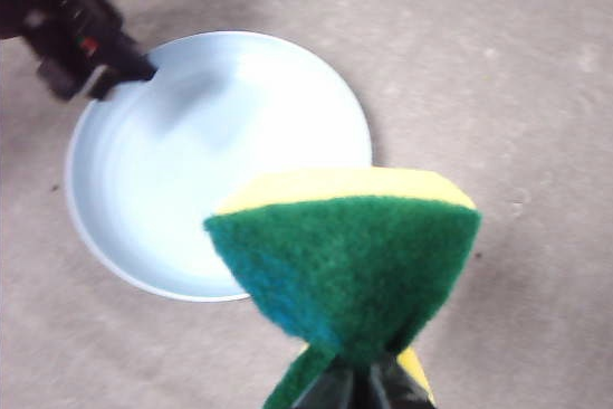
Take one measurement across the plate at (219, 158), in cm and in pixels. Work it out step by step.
True span ≈ 20.3 cm
Edges: (106, 267), (308, 50)
Apparent span = √((308 − 106)² + (267 − 50)²) = 296 px
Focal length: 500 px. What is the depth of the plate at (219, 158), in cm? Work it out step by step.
Depth = focal length × true span ÷ apparent span = 500 × 20.3 ÷ 296 = 34.3 cm
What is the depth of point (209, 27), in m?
0.400
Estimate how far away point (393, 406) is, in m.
0.098
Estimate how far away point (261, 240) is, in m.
0.126
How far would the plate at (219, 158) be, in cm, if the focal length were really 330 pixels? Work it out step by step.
Depth = focal length × true span ÷ apparent span = 330 × 20.3 ÷ 296 = 22.6 cm
